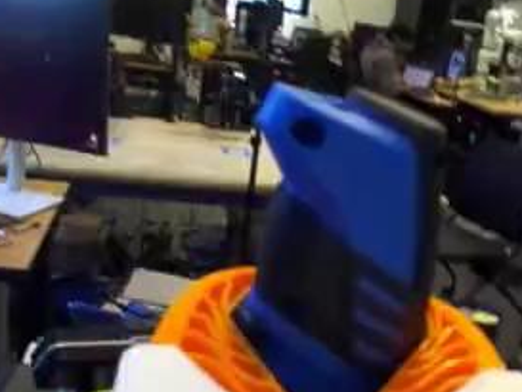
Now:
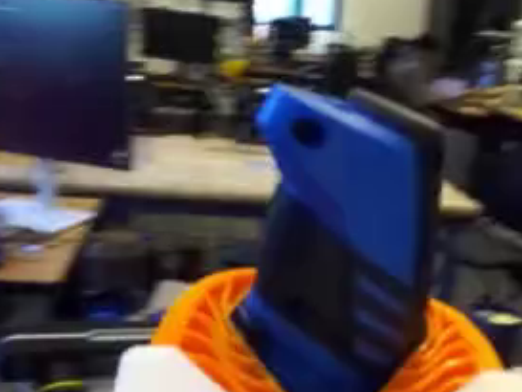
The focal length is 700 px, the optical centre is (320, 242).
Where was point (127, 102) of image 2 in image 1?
[105, 86]
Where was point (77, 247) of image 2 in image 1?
[45, 232]
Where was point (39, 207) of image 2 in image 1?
[7, 190]
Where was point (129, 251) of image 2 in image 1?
[93, 235]
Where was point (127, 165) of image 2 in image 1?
[101, 149]
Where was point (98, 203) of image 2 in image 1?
[67, 187]
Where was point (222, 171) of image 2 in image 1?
[191, 156]
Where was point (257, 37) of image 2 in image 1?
[228, 19]
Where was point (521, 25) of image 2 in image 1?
[492, 17]
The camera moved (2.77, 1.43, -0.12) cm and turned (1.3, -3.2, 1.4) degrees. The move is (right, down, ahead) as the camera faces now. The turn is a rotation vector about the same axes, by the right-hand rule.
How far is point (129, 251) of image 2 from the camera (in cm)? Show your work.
Same point in image 1: (93, 235)
Lens distortion: small
With the camera's turn undone = (93, 235) rotated by (-1.3, 3.2, -1.4) degrees = (136, 256)
Shift in x = 136 − 129 = 7 px, too small to triangulate
Depth by eye ≈ 247.5 cm
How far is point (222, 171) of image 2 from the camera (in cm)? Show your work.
Same point in image 1: (191, 156)
Lens distortion: small
With the camera's turn undone = (191, 156) rotated by (-1.3, 3.2, -1.4) degrees = (229, 175)
Shift in x = 229 − 222 = 7 px, too small to triangulate
Depth by eye ≈ 206.4 cm
